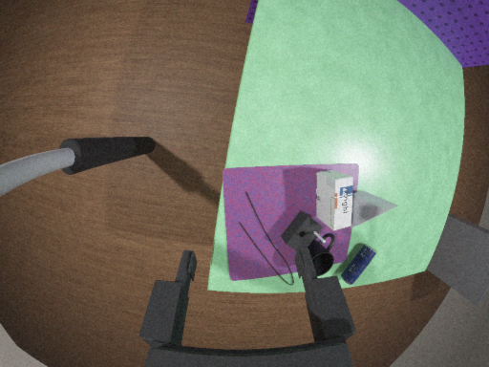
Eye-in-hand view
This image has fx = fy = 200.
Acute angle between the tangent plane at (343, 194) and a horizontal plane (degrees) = 0
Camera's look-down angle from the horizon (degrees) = 75
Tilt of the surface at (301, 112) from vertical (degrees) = 90
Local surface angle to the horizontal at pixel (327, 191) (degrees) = 90
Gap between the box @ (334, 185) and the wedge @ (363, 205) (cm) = 6
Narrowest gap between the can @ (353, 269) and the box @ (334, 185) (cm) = 18
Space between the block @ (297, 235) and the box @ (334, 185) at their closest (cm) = 1
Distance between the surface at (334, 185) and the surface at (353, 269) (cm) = 33
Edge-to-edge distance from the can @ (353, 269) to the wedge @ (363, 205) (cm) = 7
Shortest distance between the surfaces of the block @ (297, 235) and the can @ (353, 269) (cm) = 21
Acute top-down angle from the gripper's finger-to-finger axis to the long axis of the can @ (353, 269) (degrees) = 56
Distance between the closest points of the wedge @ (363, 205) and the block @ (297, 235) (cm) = 12
